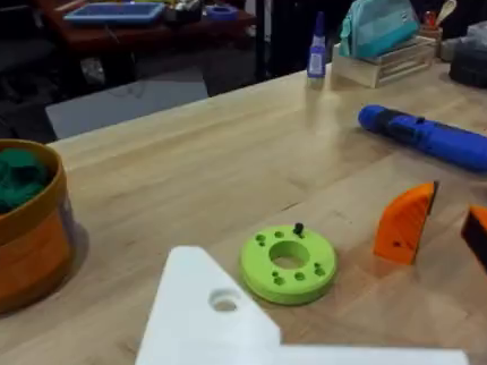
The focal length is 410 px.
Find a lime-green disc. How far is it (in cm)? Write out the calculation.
Location: (285, 286)
Edge pixels: (241, 265), (335, 265)
Size in the image = 335 - 241 = 94 px
Real size ≈ 8.5 cm
Depth = focal length × real size / size in the image = 410 × 8.5 / 94 = 37.1 cm
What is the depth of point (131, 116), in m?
1.396
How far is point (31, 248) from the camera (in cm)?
32.4
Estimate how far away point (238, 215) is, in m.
0.459
